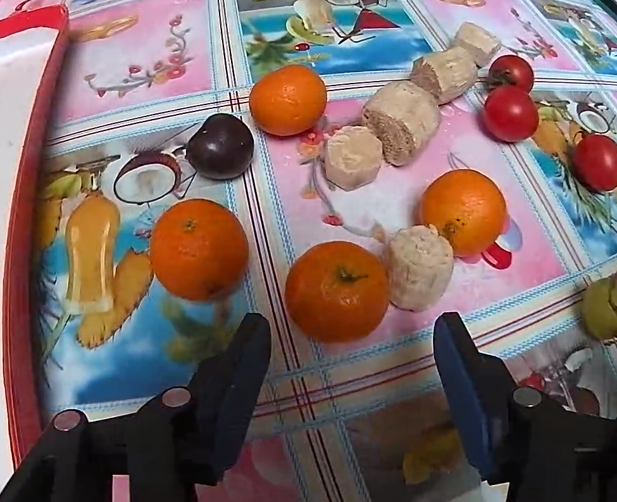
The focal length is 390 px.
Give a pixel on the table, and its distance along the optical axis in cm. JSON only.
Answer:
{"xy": [592, 39], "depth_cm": 27.3}

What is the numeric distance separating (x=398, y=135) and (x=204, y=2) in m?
0.190

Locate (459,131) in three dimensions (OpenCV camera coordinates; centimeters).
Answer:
(8.1, -6.4, 19.2)

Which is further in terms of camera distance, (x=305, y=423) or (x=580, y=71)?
(x=580, y=71)

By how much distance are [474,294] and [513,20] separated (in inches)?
10.52

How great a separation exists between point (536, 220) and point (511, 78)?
8.7 centimetres

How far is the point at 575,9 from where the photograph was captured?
301 mm

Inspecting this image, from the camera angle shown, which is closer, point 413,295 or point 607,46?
point 413,295

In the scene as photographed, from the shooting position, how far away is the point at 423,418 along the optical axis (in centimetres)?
12.8

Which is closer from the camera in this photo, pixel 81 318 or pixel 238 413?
pixel 238 413

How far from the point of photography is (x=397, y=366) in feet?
0.451

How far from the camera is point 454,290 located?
152 millimetres

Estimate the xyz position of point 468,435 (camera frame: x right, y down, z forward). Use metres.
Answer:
(0.035, 0.043, 0.077)

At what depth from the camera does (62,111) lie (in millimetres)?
186

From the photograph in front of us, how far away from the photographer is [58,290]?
0.467 feet

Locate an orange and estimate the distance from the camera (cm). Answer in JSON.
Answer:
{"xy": [337, 292], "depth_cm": 11.8}

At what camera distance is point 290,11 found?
233mm

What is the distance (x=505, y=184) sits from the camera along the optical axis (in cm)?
17.8

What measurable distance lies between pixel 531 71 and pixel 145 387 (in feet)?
0.846
